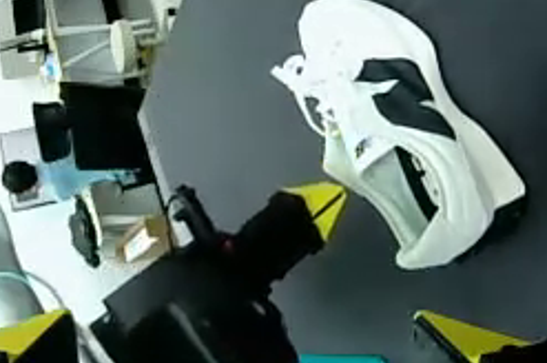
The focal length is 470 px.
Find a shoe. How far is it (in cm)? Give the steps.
Location: (364, 78)
Edge pixels: (324, 169), (445, 90)
Size in pixels = √((445 − 324)² + (169 − 90)²) = 145 px
True size ≈ 12.6 cm
Distance from the camera = focal length × true size ÷ size in pixels = 470 × 12.6 ÷ 145 = 40.8 cm
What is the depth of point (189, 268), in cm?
26.0
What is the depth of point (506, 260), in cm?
36.2
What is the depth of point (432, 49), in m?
0.390
